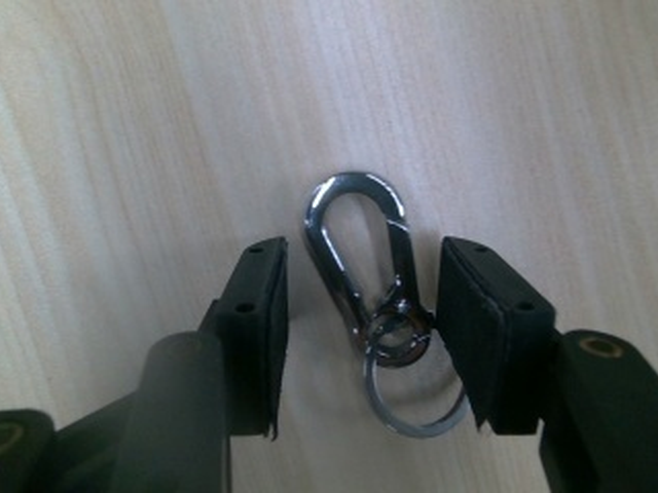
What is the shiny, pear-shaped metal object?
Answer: A carabiner
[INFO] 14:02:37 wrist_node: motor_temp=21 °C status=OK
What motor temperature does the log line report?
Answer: The log reports a motor temperature of 21 °C.
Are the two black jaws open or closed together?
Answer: The jaws are open.
The metal carabiner at [358, 255] — depth?
Answer: 11.2 cm
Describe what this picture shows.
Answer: A shiny metal carabiner with a key ring attached lies on a pale wood-grain surface between the two black jaws of a gripper.
